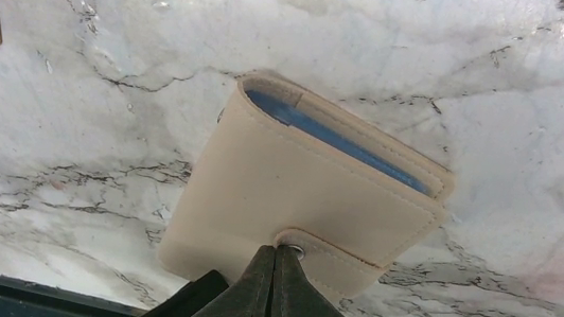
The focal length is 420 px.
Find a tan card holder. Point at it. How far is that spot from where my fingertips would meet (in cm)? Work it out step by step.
Where the fingertips would meet: at (278, 255), depth ≈ 14.9 cm
Tan card holder: at (267, 185), depth ≈ 13.9 cm
Forward = object depth − fingertip depth = 13.9 − 14.9 = -1.0 cm
Right of the fingertips ≈ -0.3 cm
Down from the fingertips ≈ -2.5 cm
Distance = √(forward² + right² + down²) = √((-1.0)² + (-0.3)² + (-2.5)²) = 2.7 cm
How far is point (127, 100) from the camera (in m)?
0.142
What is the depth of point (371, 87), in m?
0.121
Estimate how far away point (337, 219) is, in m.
0.141
